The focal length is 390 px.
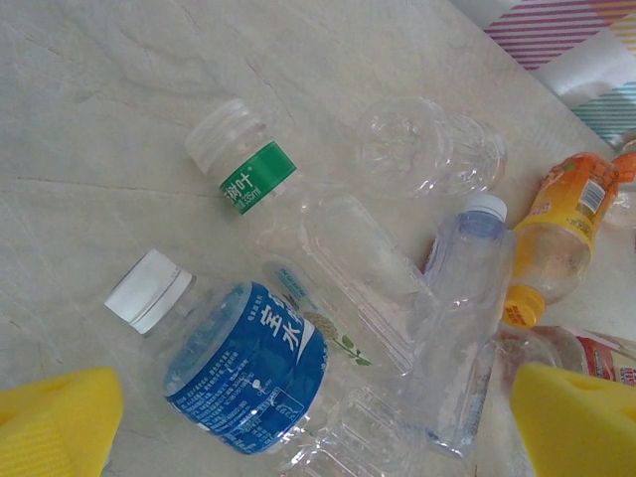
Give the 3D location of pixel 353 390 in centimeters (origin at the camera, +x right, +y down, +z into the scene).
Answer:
(1.9, 6.9, 17.8)

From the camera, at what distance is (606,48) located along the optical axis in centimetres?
41.7

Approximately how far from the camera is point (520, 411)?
91 mm

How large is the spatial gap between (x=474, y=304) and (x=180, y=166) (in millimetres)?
196

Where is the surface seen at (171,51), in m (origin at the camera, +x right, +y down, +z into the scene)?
(-0.083, -0.111, 0.227)

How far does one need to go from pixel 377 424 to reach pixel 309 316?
60 millimetres

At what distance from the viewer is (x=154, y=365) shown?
188 mm

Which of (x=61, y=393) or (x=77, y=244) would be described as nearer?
(x=61, y=393)

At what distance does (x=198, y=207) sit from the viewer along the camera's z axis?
8.51 inches

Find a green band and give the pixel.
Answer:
(248,174)

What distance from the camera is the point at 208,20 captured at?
9.62 inches

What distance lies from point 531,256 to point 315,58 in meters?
0.233

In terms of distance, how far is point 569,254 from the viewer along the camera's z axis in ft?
1.024

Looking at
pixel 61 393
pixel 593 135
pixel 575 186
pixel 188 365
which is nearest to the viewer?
pixel 61 393

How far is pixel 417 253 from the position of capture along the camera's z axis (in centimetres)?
29.8

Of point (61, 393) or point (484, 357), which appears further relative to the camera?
point (484, 357)

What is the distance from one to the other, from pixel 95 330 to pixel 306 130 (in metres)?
0.174

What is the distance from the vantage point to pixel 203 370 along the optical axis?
145mm
